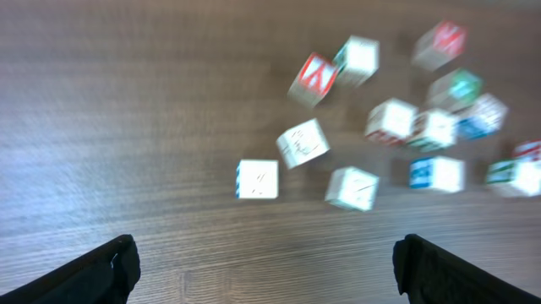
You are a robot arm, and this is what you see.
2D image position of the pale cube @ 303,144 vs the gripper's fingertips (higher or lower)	higher
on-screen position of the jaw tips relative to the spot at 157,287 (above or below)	above
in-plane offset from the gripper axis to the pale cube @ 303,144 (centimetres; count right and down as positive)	[2.6, 2.2]
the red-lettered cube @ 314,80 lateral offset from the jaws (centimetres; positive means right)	3.8
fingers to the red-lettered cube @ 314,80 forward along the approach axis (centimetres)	17.3
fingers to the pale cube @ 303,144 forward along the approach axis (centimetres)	13.7
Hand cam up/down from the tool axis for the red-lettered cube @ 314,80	up
